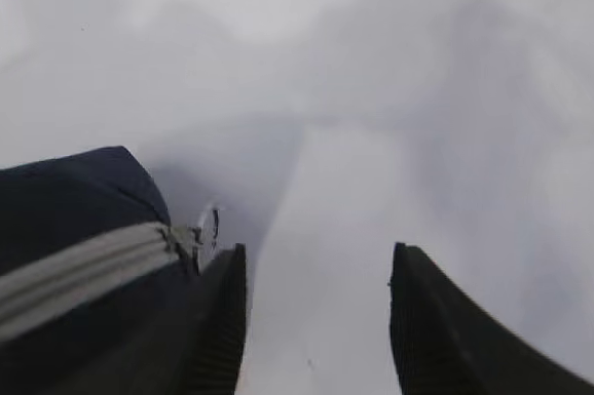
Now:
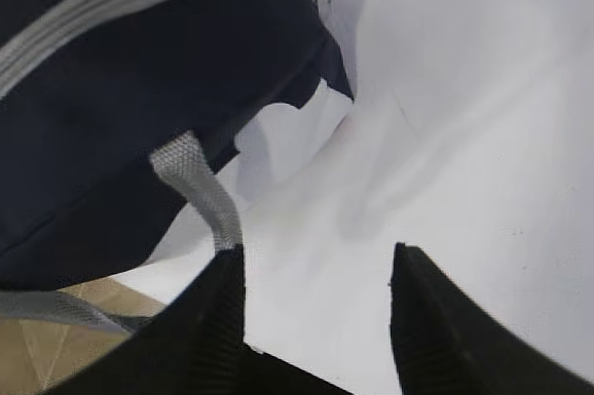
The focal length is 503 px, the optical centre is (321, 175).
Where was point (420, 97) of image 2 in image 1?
[346, 338]
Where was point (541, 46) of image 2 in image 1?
[503, 273]
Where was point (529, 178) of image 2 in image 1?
out of view
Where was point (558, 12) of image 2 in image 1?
[521, 229]
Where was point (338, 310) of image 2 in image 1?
out of view
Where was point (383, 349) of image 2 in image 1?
out of view
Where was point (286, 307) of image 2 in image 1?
out of view
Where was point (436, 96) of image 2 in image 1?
[367, 338]
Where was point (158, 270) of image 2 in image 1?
out of view
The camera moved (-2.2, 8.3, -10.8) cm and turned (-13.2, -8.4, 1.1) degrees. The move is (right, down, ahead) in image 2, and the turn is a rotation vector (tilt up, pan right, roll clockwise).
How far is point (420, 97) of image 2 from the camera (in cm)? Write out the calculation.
Match in image 1: (346, 338)
Lens distortion: small
Corrected for the turn = (346, 338) rotated by (13.2, 8.4, -1.1) degrees = (420, 217)
Disparity in y = 217 − 97 = 120 px
Pixels from centre = 217 − 175 = 42 px
Depth = (focal length × move down − pixels from centre × move ahead) / disparity = (503 × 8.3 − 42 × (-10.8)) / 120 = (4174.9 − (-453.6)) / 120 = 4628.5 / 120 = 38.6 cm
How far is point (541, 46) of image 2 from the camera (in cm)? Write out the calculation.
Match in image 1: (503, 273)
Lens distortion: small
Corrected for the turn = (503, 273) rotated by (13.2, 8.4, -1.1) degrees = (589, 154)
Disparity in y = 154 − 46 = 108 px
Pixels from centre = 154 − 175 = -21 px
Depth = (focal length × move down − pixels from centre × move ahead) / disparity = (503 × 8.3 − (-21) × (-10.8)) / 108 = (4174.9 − 226.8) / 108 = 3948.1 / 108 = 36.6 cm
